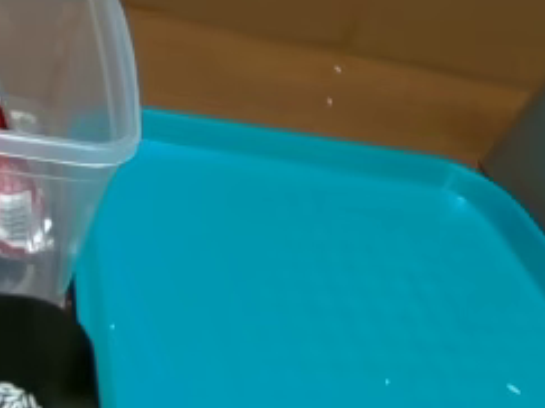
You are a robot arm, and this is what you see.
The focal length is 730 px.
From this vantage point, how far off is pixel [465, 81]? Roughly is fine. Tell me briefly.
It's roughly 726 mm from the lens.

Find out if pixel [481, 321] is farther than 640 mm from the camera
No.

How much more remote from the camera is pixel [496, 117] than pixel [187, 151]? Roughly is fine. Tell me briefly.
235 mm farther.

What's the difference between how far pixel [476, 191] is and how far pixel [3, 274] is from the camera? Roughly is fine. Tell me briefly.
Around 268 mm deeper.

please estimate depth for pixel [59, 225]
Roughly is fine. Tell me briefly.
250 mm.

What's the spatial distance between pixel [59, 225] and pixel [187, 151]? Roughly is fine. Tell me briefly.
Approximately 202 mm.

